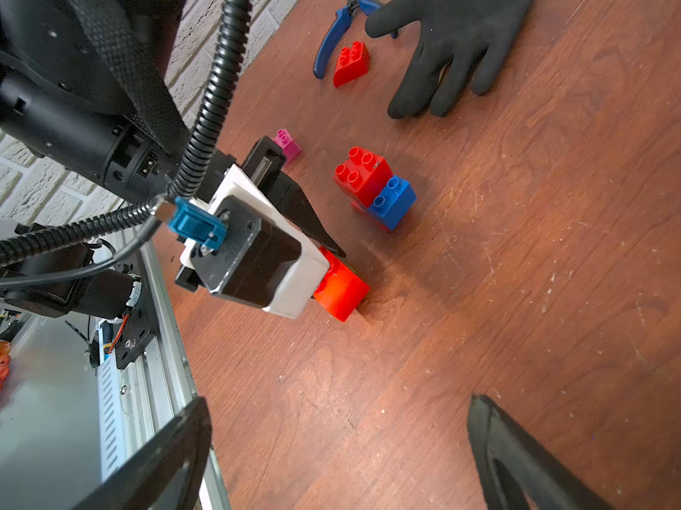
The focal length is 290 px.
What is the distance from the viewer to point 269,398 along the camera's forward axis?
0.24m

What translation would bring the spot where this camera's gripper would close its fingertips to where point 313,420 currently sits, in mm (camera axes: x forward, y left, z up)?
(120, 21, -66)

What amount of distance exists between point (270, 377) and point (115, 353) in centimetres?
27.5

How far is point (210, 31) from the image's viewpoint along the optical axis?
578mm

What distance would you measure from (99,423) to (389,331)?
1.234 ft

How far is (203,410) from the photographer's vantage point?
3.53 inches

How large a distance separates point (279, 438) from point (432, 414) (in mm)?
121

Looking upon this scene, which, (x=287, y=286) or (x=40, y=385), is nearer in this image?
(x=287, y=286)

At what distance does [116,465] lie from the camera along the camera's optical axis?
30.2cm

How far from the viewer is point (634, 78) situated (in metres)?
0.19

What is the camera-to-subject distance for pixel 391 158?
0.27 m

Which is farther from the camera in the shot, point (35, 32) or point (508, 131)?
point (508, 131)

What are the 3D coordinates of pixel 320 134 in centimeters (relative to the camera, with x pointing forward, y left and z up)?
(34.2, 2.4, 13.5)

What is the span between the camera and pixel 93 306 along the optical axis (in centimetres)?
37.9

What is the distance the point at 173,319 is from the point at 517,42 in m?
0.46

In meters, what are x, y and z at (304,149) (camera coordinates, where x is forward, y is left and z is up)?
(0.348, 0.044, 0.121)

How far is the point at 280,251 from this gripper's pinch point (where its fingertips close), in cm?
6.4

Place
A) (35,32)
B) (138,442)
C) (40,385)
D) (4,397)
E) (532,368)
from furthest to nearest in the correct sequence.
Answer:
(4,397) > (40,385) > (138,442) > (532,368) > (35,32)

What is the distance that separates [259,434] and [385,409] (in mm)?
112

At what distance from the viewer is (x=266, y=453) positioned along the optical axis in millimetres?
226

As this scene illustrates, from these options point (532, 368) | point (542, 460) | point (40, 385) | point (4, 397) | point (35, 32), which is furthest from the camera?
point (4, 397)

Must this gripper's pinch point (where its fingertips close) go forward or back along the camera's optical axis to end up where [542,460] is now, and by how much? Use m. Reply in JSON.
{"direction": "back", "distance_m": 0.024}

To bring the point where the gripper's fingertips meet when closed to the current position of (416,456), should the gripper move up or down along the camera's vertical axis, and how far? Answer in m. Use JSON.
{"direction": "down", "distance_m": 0.063}

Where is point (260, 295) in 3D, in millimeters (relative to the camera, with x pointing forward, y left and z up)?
(126, 35, -16)

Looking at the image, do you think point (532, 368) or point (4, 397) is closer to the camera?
point (532, 368)

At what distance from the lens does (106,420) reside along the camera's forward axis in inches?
13.40

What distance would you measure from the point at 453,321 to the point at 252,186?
147mm
